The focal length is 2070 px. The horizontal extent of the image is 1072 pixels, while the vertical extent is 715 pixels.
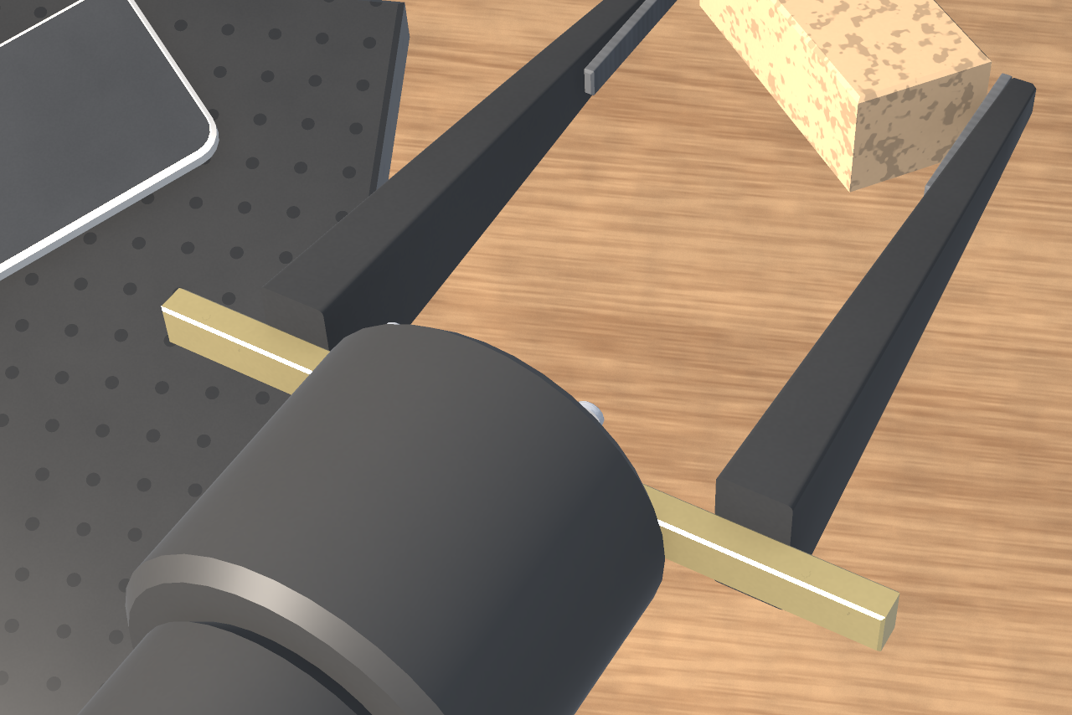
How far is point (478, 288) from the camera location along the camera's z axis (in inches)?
67.15

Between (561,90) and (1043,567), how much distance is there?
1.310 meters

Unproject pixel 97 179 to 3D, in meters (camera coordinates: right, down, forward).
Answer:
(-0.148, -0.060, 0.697)

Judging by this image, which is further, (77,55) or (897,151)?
(77,55)

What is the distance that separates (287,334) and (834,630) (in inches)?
4.06

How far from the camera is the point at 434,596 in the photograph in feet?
0.913

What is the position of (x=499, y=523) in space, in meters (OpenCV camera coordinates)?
(-0.005, 0.023, 0.287)

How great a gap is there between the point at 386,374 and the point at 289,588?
1.60 inches

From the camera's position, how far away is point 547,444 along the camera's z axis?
0.296m

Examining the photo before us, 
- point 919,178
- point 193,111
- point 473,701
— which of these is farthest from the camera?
point 919,178

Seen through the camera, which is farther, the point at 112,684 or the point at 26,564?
the point at 26,564

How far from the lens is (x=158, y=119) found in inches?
27.74

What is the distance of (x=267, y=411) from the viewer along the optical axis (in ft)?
2.219

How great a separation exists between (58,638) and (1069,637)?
3.638ft

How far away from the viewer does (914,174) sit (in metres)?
1.736

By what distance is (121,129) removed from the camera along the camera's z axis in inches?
27.70

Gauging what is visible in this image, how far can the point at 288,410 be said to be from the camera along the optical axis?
1.005 feet

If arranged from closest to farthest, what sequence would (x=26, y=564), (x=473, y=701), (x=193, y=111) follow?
(x=473, y=701) < (x=26, y=564) < (x=193, y=111)

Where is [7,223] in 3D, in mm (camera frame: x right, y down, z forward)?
(-177, -45, 692)

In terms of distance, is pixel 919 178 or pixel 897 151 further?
pixel 919 178

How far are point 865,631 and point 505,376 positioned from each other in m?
0.065

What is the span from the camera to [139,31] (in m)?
0.716

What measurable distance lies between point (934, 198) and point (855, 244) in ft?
4.505
